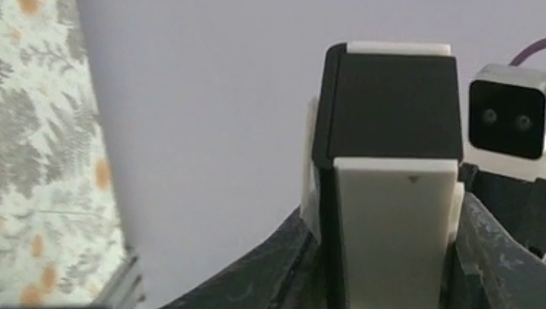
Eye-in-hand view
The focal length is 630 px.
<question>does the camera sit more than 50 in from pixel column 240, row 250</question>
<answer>No.</answer>
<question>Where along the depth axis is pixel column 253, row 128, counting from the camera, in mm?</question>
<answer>About 848 mm.</answer>
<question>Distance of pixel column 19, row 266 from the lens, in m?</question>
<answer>About 0.638 m.</answer>
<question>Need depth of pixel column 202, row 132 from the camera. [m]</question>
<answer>About 0.858 m.</answer>
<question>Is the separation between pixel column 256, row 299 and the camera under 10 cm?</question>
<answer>Yes.</answer>
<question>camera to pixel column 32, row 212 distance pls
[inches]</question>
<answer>About 26.2 in.</answer>
